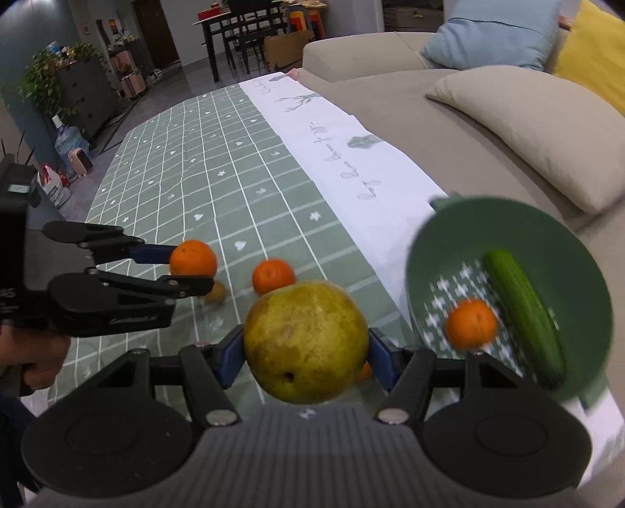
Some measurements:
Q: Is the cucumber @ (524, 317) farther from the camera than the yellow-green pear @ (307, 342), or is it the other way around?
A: the cucumber
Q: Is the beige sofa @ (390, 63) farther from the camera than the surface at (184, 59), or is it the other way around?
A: the surface at (184, 59)
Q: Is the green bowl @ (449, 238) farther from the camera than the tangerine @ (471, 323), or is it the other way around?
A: the green bowl
